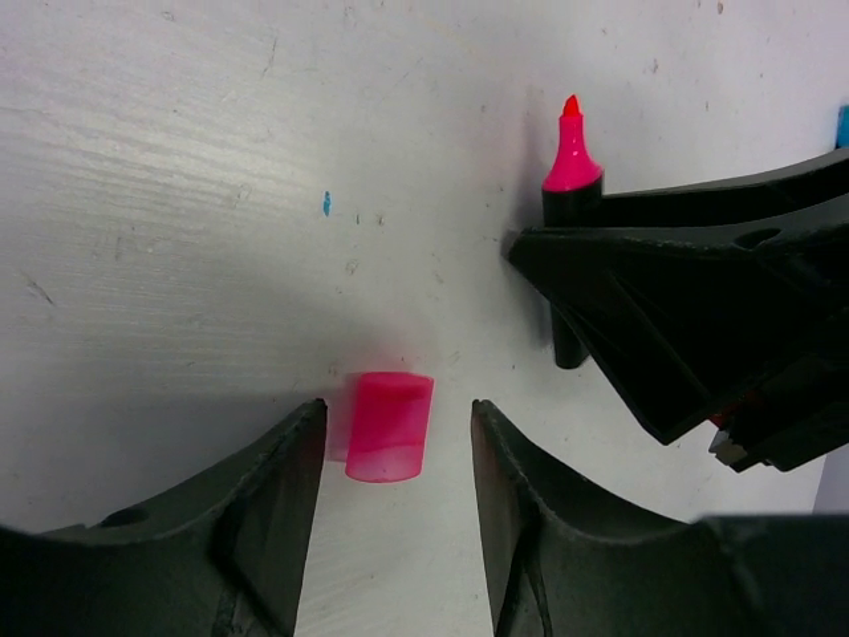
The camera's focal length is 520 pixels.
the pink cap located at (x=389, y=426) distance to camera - 15.4 cm
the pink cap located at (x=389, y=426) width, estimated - 2.5 cm
